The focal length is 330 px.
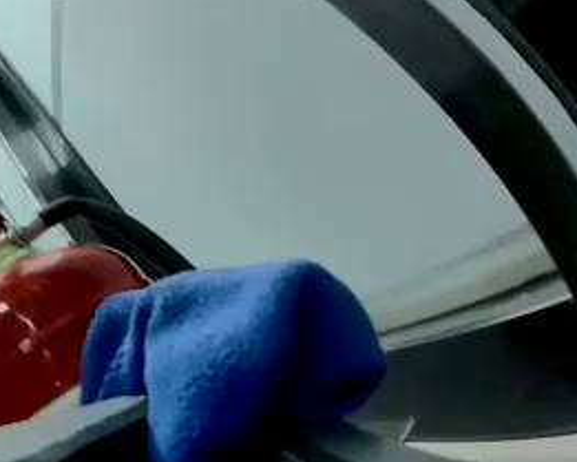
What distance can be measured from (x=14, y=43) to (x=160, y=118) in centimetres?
56.3

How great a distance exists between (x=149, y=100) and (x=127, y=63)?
0.063 meters

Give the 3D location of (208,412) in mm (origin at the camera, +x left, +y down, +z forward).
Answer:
(18, 45, 75)

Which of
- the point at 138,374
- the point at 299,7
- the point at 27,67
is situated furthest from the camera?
the point at 27,67

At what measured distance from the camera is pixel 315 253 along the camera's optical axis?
0.382 meters

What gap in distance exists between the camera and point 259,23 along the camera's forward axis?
27.0 cm

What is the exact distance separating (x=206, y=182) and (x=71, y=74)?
1.165 ft

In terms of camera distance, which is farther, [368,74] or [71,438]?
[368,74]

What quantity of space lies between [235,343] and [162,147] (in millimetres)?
427

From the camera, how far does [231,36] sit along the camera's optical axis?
0.955 feet

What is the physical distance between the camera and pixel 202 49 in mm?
318

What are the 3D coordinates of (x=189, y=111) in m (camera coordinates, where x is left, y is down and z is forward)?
(0.115, -0.146, 0.377)

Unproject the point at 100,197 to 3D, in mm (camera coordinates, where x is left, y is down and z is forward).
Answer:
(395, -74, 630)

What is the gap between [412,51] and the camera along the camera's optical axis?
0.708ft

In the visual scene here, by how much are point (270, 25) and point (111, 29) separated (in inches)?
10.30

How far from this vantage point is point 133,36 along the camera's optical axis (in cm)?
35.5

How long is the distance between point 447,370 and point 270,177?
0.272 metres

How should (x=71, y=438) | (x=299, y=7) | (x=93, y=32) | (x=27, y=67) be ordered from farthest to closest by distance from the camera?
1. (x=27, y=67)
2. (x=93, y=32)
3. (x=299, y=7)
4. (x=71, y=438)

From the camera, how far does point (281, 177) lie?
1.156 feet

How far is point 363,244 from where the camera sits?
13.29 inches

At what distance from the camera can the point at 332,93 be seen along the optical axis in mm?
274

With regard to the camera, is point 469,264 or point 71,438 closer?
point 71,438

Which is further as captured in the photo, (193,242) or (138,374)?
(193,242)
